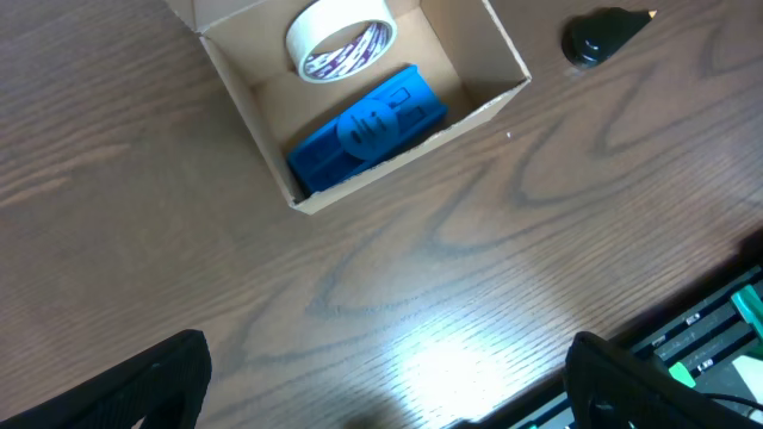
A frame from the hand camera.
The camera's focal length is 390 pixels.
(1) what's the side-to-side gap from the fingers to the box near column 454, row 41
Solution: Right 6.4 cm
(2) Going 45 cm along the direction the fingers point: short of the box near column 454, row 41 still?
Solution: No
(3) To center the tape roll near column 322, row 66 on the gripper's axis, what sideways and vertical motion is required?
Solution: Left 5.3 cm and up 4.1 cm
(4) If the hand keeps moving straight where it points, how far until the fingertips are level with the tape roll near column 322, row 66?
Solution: 28.6 cm
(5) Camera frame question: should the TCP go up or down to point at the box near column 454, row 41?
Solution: Up
